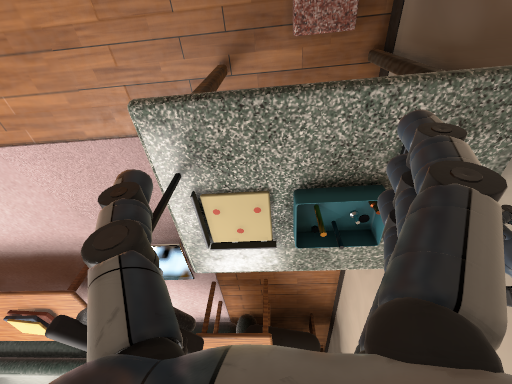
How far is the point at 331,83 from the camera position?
46.1 centimetres

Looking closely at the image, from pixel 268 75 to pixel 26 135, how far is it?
144.8cm

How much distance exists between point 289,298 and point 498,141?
219.9 cm

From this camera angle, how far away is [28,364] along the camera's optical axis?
95.71 inches

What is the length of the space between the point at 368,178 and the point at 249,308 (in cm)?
233.4

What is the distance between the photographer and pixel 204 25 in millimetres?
1047

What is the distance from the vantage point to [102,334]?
6.1cm

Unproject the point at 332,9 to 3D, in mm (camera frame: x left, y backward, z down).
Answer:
(-300, -935, -716)

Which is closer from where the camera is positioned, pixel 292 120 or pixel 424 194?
pixel 424 194

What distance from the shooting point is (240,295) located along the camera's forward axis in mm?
2363

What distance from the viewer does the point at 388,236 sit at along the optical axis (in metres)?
0.116

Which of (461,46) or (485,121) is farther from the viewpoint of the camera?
(461,46)

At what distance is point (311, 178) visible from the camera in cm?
58.0

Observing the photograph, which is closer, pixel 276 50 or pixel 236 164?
pixel 236 164

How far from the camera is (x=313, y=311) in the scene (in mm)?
2498

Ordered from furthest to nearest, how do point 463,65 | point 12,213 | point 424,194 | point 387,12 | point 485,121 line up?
point 12,213 → point 387,12 → point 463,65 → point 485,121 → point 424,194

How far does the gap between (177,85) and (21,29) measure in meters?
0.708

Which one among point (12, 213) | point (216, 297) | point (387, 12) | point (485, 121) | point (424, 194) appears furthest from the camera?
point (216, 297)

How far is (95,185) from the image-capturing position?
5.173 feet

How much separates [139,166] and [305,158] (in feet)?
4.104

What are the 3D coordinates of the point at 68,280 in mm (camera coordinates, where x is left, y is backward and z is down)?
(1792, -2276, 846)

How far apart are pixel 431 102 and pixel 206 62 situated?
3.245 ft

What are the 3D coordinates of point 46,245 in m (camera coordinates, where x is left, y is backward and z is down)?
(1.734, -1.972, 0.443)
